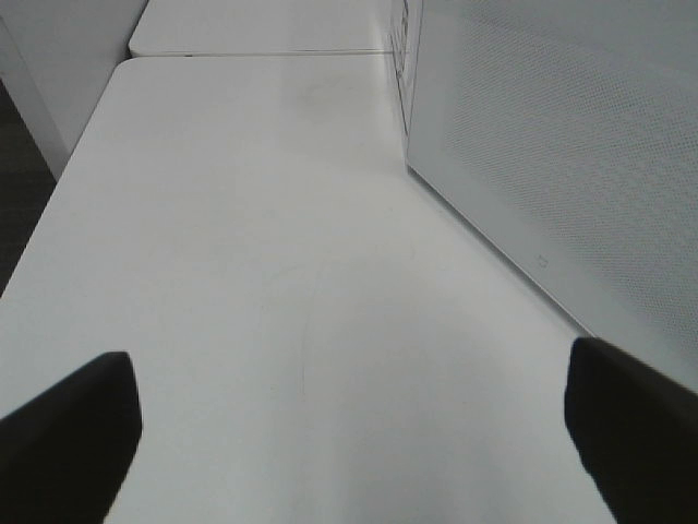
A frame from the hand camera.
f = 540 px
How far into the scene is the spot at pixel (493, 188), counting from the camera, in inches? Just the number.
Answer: 17
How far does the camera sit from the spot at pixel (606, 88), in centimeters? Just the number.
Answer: 32
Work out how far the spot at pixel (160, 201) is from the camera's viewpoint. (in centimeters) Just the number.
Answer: 52
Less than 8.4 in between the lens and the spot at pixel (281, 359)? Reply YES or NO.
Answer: NO
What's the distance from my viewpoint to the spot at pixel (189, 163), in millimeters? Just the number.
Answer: 559
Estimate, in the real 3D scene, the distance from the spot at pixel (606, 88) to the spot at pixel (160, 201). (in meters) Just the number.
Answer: 0.39
